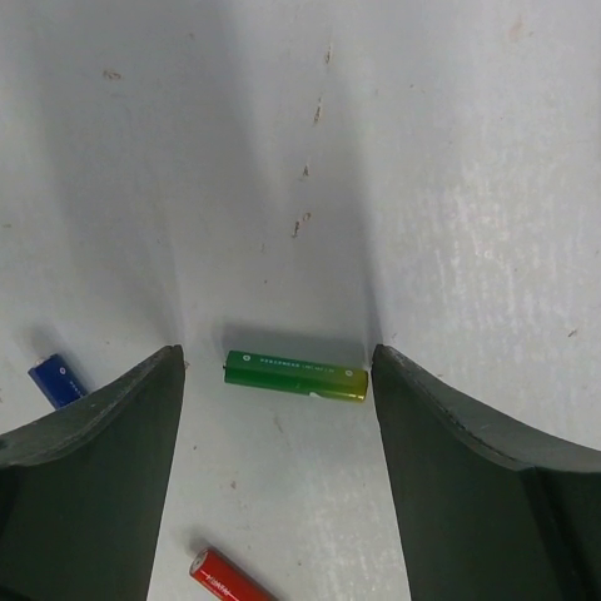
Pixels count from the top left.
Could you work out how far sideways the hand has to go to line up with the dark blue battery at pixel (56, 381)?

6.9 centimetres left

Is 5.8 centimetres more than the distance from the fingertips to the red battery at pixel (209, 569)? Answer yes or no.

no

I need the distance from the fingertips to the green battery at pixel (268, 372).

approximately 0.5 centimetres

